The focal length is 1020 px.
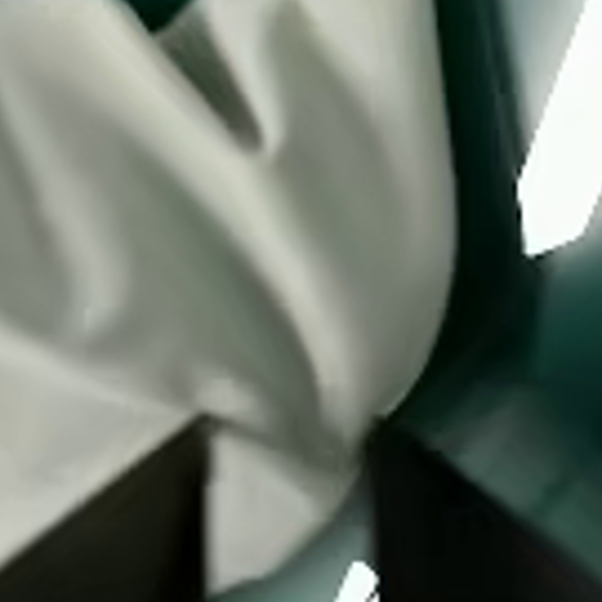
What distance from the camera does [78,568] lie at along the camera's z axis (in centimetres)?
11.1

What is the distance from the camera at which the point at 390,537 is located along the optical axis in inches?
5.43

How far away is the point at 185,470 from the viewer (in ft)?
0.47

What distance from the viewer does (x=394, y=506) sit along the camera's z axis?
0.14 meters

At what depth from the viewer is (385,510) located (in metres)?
0.14

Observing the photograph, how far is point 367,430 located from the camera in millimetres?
158

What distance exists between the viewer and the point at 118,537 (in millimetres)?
120

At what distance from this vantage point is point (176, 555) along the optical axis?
135 mm

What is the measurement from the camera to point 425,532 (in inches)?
4.87
